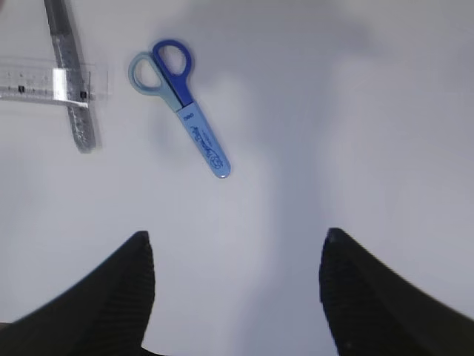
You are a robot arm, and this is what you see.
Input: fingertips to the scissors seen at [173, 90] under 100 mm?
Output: no
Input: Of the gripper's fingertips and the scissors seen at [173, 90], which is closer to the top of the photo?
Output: the scissors seen at [173, 90]
